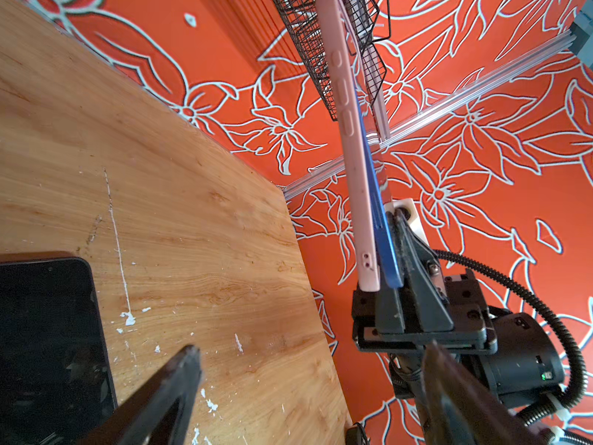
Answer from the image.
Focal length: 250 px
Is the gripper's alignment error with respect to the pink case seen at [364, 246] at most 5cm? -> Yes
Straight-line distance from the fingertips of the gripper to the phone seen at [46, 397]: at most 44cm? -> Yes
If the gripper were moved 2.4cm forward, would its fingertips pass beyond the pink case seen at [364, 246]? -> No
